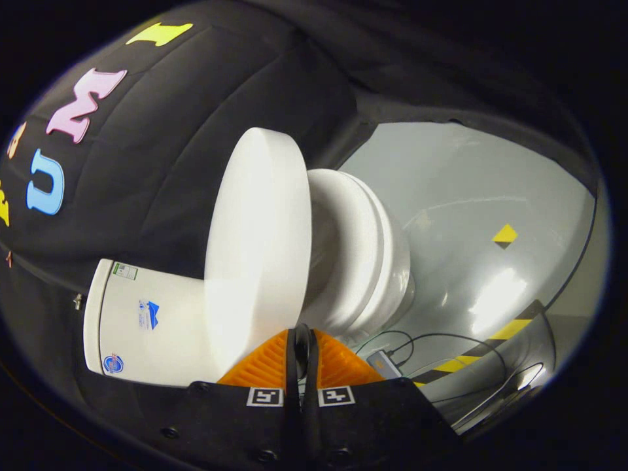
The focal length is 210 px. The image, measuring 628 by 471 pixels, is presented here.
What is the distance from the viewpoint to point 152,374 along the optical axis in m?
0.226

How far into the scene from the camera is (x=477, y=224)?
455 millimetres

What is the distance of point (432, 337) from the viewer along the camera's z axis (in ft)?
1.427

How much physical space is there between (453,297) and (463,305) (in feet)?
0.127

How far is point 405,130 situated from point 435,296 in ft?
2.336

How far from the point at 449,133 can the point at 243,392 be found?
0.891 m

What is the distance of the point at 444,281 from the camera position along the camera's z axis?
47.9 centimetres

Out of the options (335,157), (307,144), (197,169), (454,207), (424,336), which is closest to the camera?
(424,336)

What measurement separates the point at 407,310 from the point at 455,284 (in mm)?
158

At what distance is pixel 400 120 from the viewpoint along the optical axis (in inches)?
30.66

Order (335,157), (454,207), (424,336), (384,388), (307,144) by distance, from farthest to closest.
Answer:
(335,157) → (307,144) → (454,207) → (424,336) → (384,388)

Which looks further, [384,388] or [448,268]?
[448,268]

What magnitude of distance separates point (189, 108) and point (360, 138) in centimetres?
75.9

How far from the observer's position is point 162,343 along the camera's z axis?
30.3cm

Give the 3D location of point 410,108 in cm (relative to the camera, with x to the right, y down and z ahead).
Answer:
(43.6, -64.5, 71.7)

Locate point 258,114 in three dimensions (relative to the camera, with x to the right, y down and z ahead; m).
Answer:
(-0.194, -0.511, 0.645)

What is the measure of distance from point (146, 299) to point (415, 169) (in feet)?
2.955

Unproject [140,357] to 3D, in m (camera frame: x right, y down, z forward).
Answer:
(-0.333, 0.269, 0.239)

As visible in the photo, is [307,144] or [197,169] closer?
[197,169]

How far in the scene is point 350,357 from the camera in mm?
97

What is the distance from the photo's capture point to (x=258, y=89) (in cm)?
57.6

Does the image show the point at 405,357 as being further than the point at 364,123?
No

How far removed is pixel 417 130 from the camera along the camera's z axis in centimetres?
67.8
